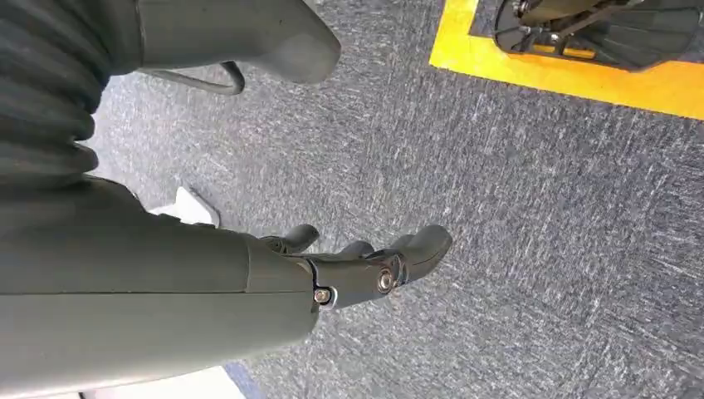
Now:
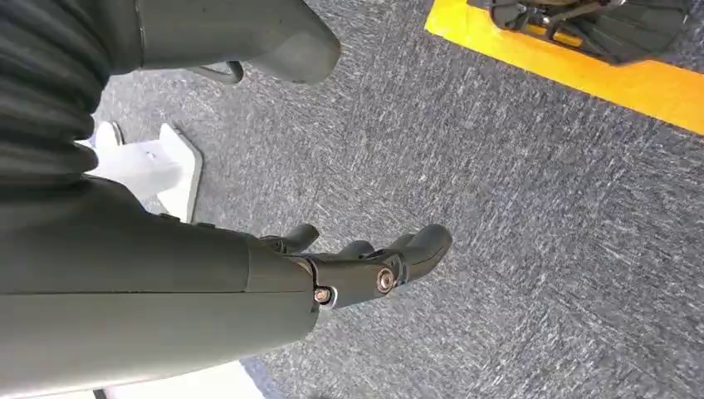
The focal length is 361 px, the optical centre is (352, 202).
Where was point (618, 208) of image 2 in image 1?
[668, 217]
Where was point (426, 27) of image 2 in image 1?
[430, 62]
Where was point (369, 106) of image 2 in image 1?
[383, 145]
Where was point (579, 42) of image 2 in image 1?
[592, 54]
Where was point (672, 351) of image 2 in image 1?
out of view
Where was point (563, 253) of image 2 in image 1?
[614, 273]
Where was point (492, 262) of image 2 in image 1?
[535, 291]
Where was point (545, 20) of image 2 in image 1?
[554, 37]
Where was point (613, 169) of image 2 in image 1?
[653, 176]
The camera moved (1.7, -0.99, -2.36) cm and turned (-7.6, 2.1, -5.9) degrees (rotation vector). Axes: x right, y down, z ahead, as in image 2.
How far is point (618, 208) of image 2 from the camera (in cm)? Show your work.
Same point in image 1: (668, 217)
Lens distortion: small
Without the rotation = (668, 217) rotated by (7.6, -2.1, 5.9) degrees = (644, 200)
Shift in x = 644 − 618 = 26 px
Pixels from centre = 644 − 352 = 292 px
Depth = (focal length × move right − pixels from centre × move ahead) / shift = (361 × 1.7 − 292 × (-2.36)) / 26 = (613.7 − (-689.12)) / 26 = 1302.82 / 26 = 50.1 cm
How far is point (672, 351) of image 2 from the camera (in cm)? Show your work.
Same point in image 1: out of view, so can't triangulate
Depth by eye ≈ 48.7 cm
